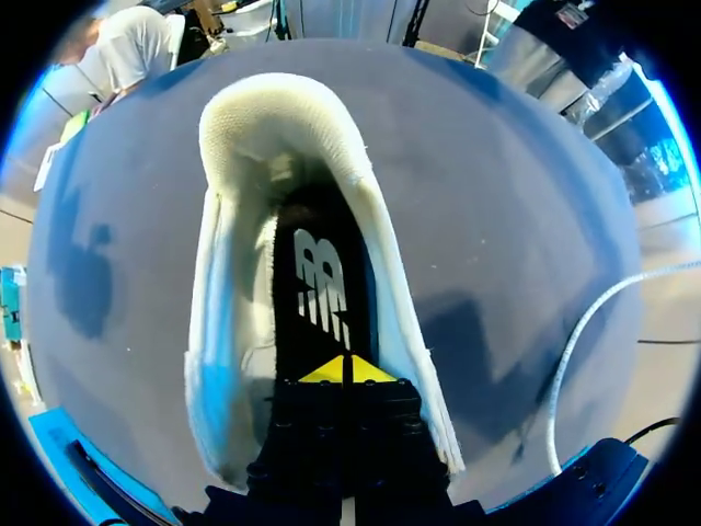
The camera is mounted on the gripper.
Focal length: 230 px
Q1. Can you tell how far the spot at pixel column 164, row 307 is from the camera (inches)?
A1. 5.8 in from the camera.

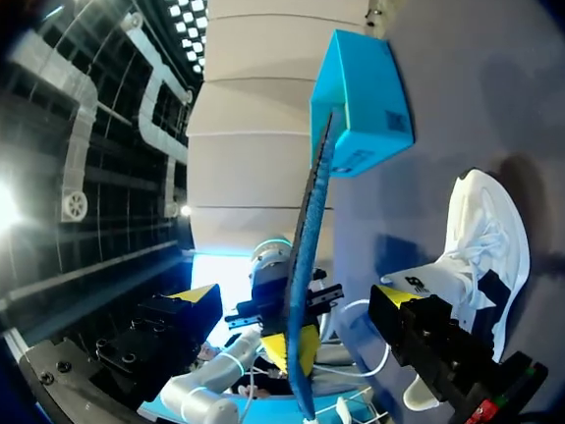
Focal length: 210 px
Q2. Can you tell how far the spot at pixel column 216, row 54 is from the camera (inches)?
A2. 63.8 in from the camera.

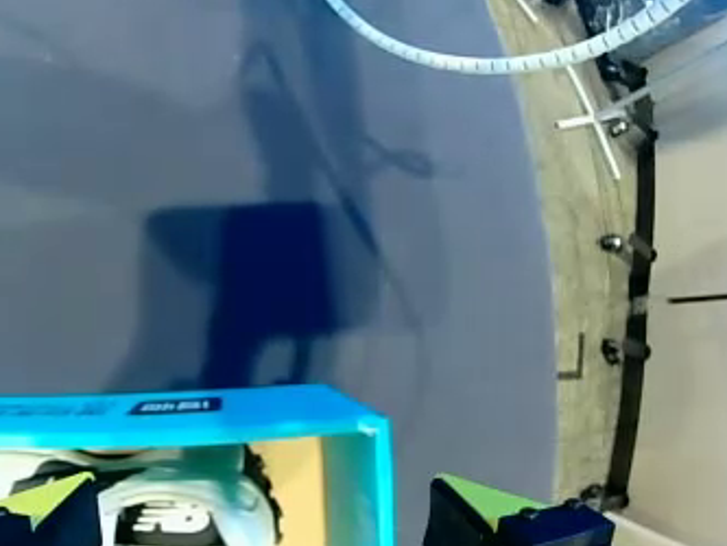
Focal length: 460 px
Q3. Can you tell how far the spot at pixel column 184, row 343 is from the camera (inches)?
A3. 12.9 in from the camera.

